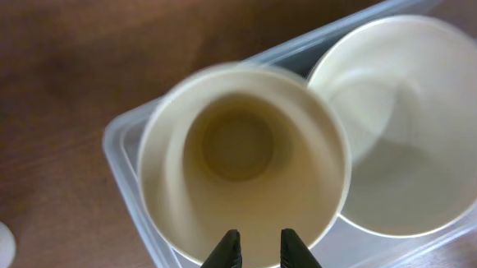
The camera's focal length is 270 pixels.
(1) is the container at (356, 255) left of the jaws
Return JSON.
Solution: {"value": false}
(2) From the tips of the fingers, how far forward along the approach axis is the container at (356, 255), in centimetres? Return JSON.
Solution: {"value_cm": 15}
